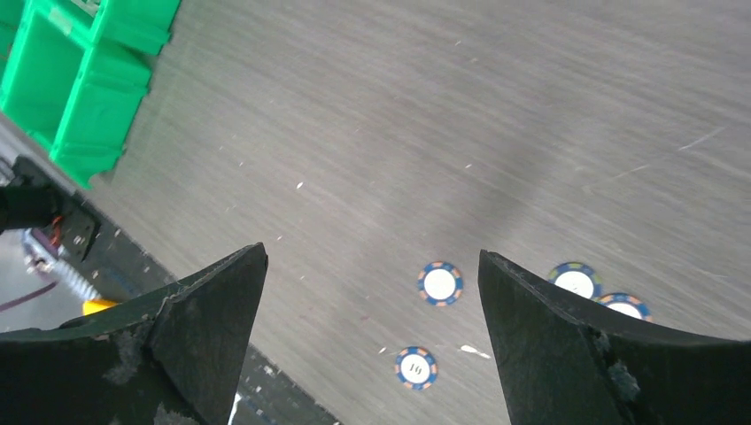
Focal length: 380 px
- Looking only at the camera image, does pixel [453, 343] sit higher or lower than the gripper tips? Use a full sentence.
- Pixel [453, 343] is lower in the camera image.
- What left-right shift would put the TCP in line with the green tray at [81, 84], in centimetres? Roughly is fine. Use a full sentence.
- The lateral offset of the green tray at [81, 84] from the gripper fingertips is 32 centimetres left.
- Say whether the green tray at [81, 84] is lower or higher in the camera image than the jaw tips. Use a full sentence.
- The green tray at [81, 84] is higher in the camera image.
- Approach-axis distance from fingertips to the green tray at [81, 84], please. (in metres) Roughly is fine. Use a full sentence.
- In the pointing direction, the distance still to close between the jaws and the green tray at [81, 84] is 0.28 metres.
